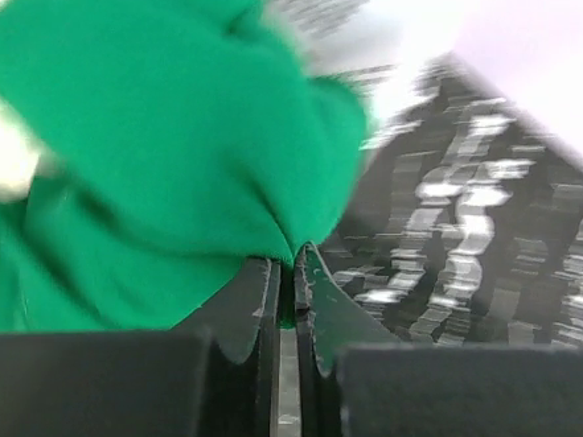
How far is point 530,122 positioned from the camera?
0.440m

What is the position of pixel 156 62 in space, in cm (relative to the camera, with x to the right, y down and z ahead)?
(-4.1, -4.8, 15.5)

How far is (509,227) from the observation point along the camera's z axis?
45.4 centimetres

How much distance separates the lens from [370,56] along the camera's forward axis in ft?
1.040

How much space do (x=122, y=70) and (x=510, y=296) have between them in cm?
40.4

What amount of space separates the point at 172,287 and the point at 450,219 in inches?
13.23

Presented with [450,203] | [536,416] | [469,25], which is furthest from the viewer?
[450,203]

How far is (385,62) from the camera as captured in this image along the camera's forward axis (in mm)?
311

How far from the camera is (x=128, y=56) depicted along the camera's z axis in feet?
0.508

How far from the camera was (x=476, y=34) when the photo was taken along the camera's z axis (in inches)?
14.31

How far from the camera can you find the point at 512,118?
450mm

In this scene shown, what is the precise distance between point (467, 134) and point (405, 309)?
0.525 ft

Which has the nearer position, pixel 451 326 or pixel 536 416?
pixel 536 416

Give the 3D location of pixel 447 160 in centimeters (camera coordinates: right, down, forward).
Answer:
(13.3, -5.0, 43.7)

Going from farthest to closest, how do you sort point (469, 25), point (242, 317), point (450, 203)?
point (450, 203), point (469, 25), point (242, 317)

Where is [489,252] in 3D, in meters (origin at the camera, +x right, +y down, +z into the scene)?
(0.173, 0.030, 0.449)

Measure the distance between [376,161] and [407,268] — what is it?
92 mm

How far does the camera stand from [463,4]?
1.108 ft

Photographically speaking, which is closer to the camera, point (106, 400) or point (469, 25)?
point (106, 400)

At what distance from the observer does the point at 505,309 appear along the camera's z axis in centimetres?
45.4

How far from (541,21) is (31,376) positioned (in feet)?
1.174

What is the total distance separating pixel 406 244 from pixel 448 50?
0.528ft

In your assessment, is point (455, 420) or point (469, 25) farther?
point (469, 25)
